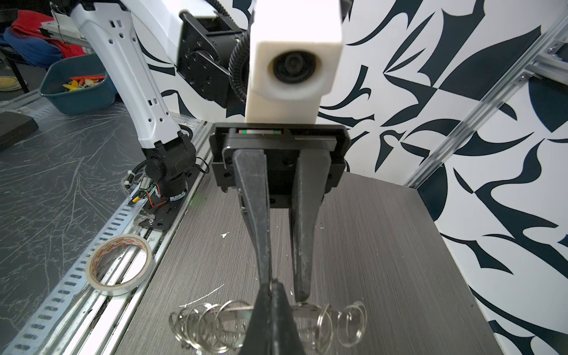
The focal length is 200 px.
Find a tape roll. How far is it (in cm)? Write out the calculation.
Position in the image: (125, 239)
Edges: (104, 242), (135, 287)
Span in the image = √((135 − 104)² + (287 − 242)²) = 55 px
Actual span ≈ 9.5 cm
Depth = focal length × actual span ÷ span in the image = 200 × 9.5 ÷ 55 = 34.5 cm
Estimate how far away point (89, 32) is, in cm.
27.5
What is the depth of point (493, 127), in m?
0.55
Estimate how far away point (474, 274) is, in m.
0.51
